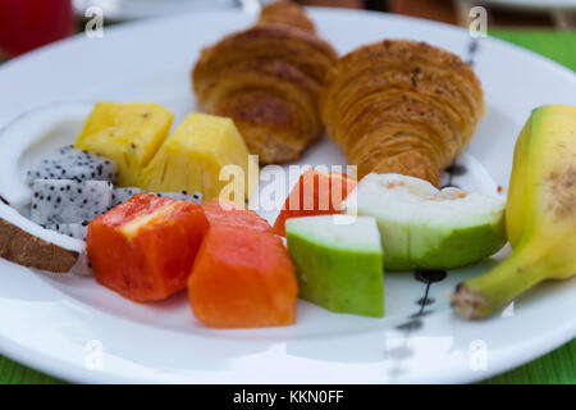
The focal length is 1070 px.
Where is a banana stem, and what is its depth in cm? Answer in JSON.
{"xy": [498, 285], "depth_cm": 33.7}
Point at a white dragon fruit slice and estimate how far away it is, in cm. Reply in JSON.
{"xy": [73, 167], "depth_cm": 41.9}
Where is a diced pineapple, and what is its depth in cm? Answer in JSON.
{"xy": [202, 160], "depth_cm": 41.9}
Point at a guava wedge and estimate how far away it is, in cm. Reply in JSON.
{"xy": [429, 222], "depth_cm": 36.0}
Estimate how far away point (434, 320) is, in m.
0.348
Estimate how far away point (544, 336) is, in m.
0.333
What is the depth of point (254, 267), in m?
0.345
